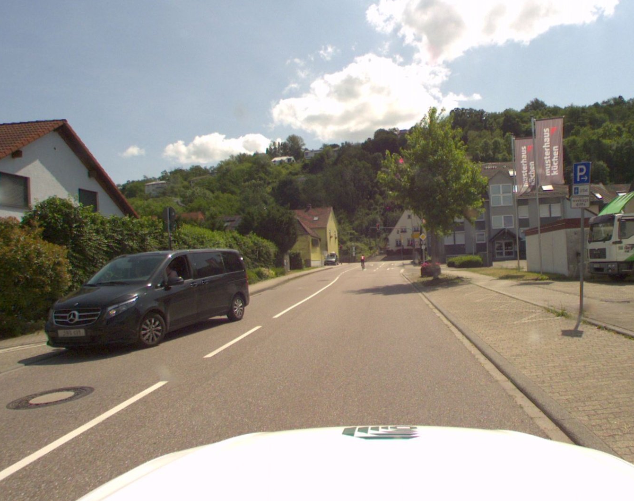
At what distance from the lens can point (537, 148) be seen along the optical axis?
19398 millimetres

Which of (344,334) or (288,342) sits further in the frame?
(344,334)

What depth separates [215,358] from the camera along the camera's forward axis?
7.33 m

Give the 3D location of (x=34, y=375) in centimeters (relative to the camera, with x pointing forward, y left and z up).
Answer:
(735, 408, -183)

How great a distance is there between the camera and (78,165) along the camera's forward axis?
77.3ft

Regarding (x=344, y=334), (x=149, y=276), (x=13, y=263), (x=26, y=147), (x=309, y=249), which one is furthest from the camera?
(x=309, y=249)

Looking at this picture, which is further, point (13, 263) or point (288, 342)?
point (13, 263)

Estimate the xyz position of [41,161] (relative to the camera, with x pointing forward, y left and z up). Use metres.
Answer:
(21.35, 11.55, 3.75)

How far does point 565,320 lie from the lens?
830cm

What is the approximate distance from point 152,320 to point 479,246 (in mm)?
49438

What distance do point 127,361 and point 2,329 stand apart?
23.3 ft

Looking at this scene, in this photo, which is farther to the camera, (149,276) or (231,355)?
(149,276)

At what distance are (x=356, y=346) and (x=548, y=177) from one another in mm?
15993

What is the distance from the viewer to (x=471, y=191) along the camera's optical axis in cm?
2015

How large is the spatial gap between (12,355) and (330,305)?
776 centimetres

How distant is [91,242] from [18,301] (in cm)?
305

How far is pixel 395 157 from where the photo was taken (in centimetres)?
2103

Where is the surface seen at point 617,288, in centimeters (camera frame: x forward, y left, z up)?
(1292, -919, -115)

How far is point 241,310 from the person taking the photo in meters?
12.2

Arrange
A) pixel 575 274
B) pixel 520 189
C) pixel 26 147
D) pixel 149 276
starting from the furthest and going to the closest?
pixel 520 189 → pixel 26 147 → pixel 575 274 → pixel 149 276

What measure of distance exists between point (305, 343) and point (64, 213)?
9.57 m

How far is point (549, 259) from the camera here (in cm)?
2062

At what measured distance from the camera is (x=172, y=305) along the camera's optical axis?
377 inches
